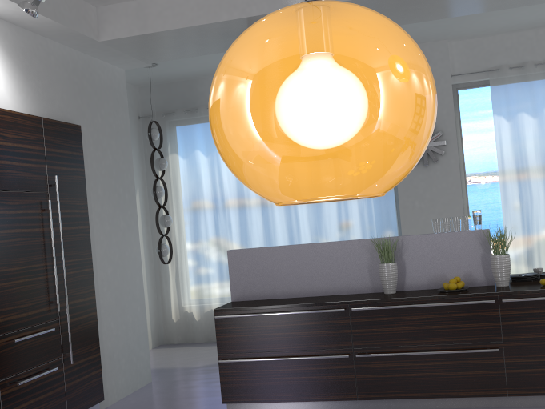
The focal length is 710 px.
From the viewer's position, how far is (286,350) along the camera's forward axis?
555 cm

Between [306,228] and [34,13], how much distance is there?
4.97m

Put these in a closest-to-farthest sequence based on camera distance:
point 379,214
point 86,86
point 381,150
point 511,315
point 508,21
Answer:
point 381,150 → point 511,315 → point 86,86 → point 508,21 → point 379,214

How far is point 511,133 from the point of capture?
8.35 m

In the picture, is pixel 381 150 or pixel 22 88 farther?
pixel 22 88

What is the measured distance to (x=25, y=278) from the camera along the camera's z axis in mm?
5214

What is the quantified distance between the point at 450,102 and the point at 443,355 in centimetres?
408

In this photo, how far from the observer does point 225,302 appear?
9.27 meters

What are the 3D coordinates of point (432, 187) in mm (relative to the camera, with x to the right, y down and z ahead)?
(1928, -202, 8533)

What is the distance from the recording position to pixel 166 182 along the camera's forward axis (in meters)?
9.46

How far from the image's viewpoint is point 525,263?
8.30 m

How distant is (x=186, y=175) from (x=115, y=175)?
252 cm

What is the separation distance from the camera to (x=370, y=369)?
538 centimetres

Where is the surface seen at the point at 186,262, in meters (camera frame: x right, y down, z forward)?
(-1.14, 0.77, 9.42)

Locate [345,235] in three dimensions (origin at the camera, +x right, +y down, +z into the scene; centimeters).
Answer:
(91, 39, 888)

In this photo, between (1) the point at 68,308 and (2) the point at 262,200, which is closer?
(1) the point at 68,308

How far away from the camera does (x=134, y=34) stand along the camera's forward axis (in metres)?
6.09

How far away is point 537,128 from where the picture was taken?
8.28m

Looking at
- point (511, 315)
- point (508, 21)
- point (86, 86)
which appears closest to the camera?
point (511, 315)

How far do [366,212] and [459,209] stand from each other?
44.4 inches

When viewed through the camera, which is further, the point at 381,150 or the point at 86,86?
the point at 86,86

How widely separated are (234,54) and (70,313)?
5.10m

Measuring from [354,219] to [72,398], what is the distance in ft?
14.3
